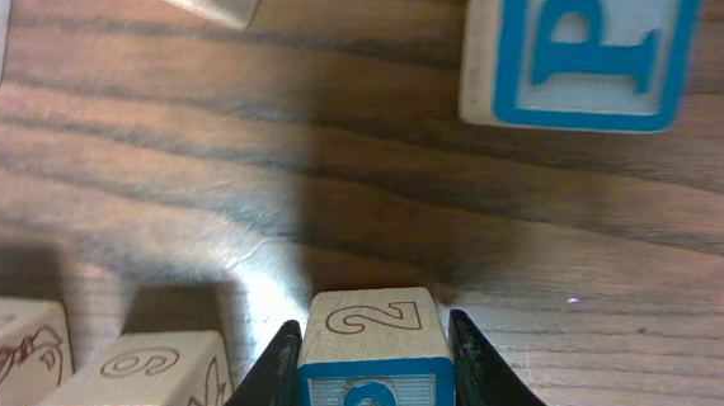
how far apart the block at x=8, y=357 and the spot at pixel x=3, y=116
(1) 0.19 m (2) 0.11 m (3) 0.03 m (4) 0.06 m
4

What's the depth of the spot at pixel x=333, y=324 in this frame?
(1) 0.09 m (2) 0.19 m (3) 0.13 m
1

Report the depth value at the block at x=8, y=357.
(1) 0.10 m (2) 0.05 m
1

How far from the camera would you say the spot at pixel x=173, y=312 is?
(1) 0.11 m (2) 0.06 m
1

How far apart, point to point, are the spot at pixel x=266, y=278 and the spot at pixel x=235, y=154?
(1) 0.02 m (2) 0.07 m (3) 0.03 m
3

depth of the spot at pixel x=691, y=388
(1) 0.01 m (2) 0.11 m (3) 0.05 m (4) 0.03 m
2

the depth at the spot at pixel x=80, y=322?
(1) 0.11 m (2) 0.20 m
1

